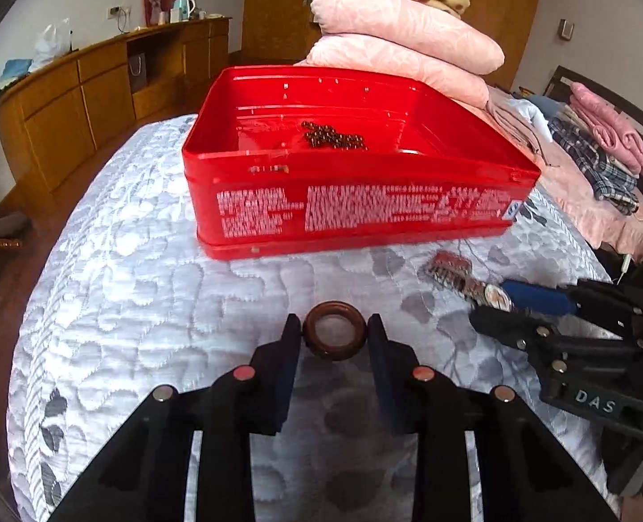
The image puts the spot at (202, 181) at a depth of 113 millimeters.
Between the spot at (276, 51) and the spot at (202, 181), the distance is 4067 millimeters.
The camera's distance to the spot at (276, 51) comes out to 2946 millimeters.
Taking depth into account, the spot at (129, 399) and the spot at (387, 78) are 395 millimeters apart.
